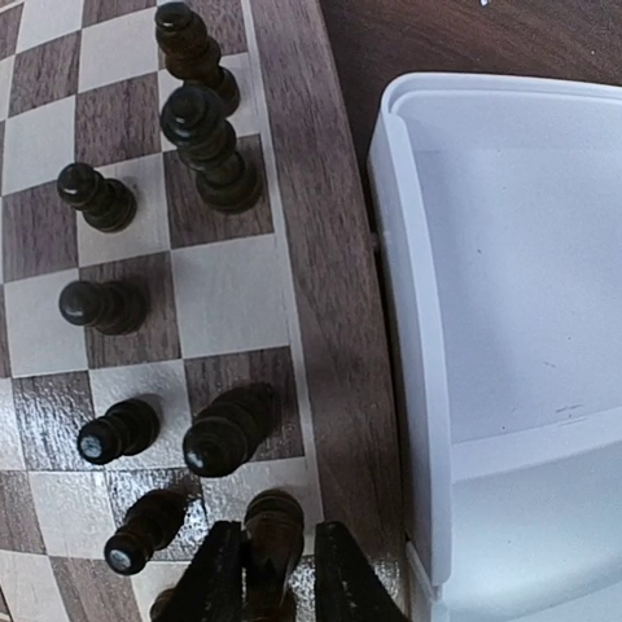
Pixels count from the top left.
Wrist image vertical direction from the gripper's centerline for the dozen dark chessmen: up
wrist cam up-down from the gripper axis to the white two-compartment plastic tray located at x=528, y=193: 70mm up
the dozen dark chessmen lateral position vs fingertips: 10mm left
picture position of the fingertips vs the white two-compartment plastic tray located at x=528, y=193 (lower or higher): lower
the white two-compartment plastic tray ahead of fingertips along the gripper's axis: 75mm
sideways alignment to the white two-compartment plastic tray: 88mm right
